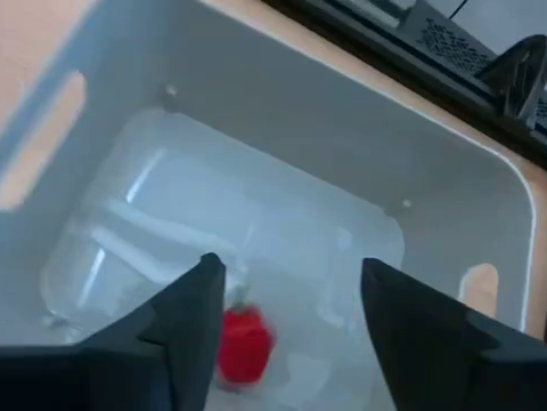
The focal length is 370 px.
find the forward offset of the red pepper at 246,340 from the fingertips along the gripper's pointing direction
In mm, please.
Approx. 45 millimetres.
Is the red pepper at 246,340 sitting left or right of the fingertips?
Left.
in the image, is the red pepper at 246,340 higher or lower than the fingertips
Lower.
